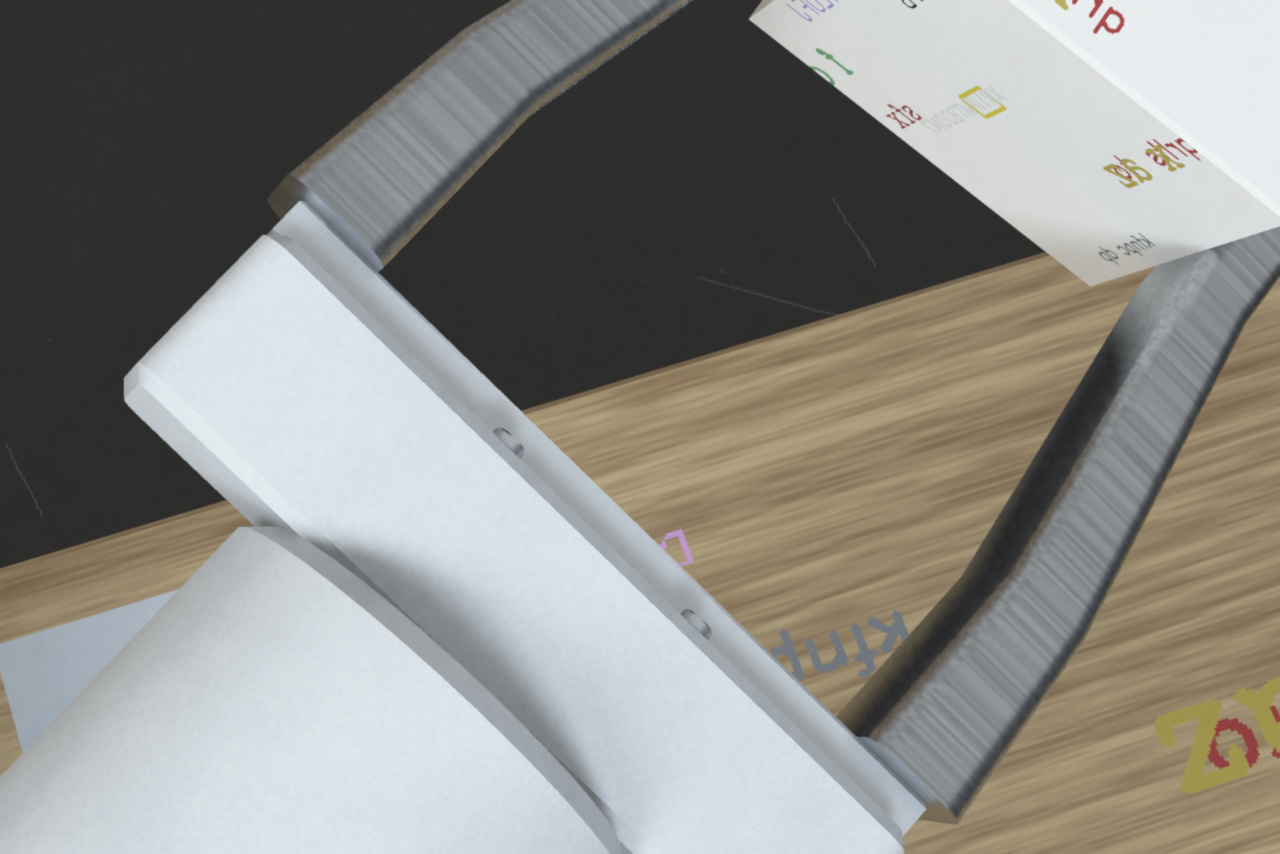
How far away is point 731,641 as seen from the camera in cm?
42.1

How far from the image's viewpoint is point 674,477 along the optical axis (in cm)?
67.2

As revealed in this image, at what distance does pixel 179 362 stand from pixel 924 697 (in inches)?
4.19

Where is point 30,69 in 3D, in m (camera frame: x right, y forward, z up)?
(-0.270, 1.415, 0.158)

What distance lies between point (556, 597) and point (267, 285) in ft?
0.18

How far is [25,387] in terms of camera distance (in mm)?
1349

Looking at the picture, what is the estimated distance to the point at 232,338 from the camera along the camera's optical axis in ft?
1.31

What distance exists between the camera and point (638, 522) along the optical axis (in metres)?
0.67

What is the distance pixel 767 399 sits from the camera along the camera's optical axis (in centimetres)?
68.0

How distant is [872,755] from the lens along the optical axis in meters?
0.42

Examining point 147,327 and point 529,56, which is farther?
point 147,327

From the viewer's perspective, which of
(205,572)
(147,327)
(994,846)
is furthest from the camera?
(147,327)

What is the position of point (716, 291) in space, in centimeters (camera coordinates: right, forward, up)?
(3.3, 137.4, 5.8)

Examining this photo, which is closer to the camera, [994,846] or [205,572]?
[205,572]

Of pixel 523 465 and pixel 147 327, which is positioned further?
pixel 147 327

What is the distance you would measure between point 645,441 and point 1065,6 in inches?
11.00

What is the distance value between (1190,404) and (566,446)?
258 mm

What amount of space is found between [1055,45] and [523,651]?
0.10 metres

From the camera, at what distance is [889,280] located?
1.38 meters

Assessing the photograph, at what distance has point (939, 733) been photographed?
0.42 metres

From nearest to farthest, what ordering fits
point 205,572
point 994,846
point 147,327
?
point 205,572 < point 994,846 < point 147,327

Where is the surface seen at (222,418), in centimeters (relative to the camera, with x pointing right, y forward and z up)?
(-5.2, 39.8, 0.1)

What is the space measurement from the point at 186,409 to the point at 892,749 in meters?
0.10
